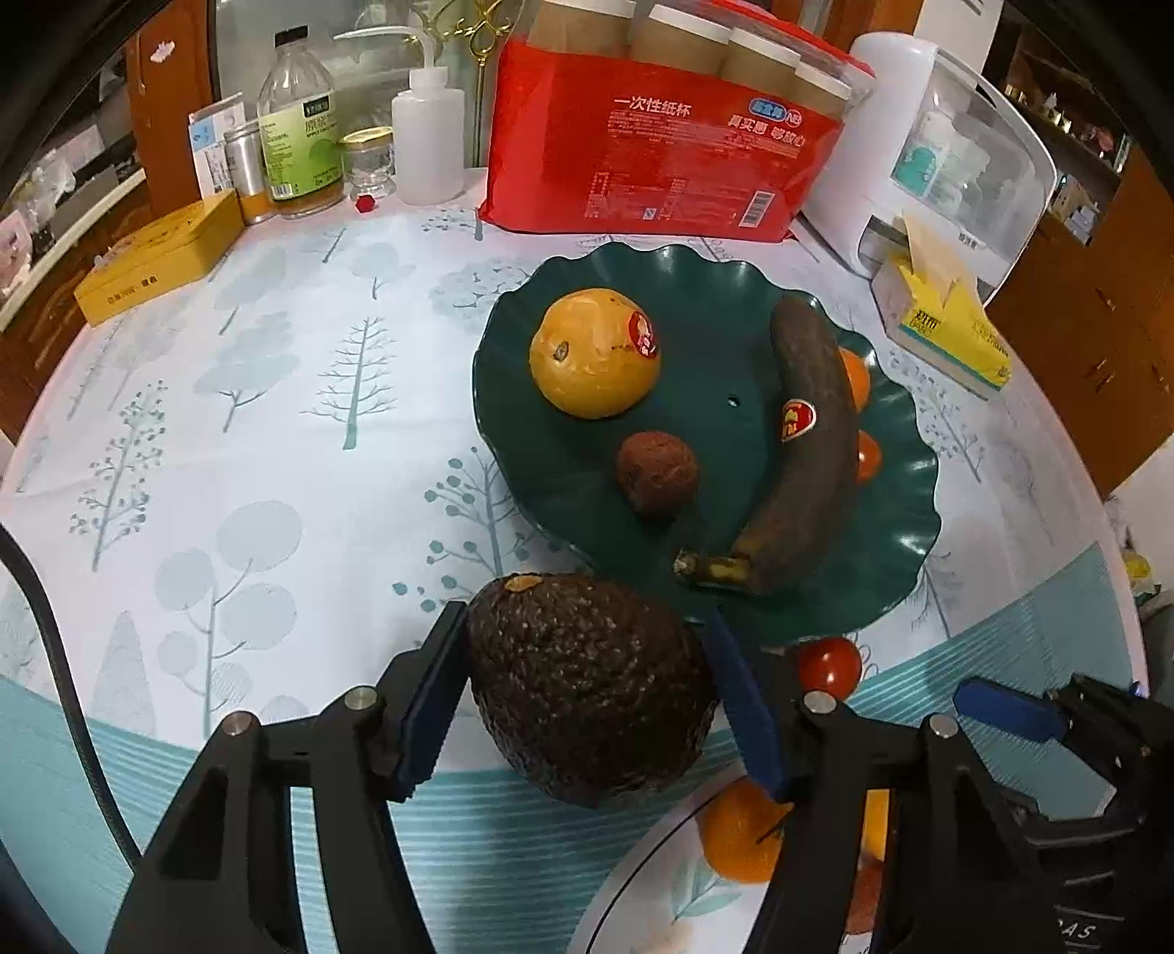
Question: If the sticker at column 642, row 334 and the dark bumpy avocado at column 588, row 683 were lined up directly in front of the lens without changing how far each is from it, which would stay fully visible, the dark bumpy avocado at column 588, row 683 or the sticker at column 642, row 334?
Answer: the dark bumpy avocado

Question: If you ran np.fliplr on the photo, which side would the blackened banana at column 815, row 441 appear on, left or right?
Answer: left

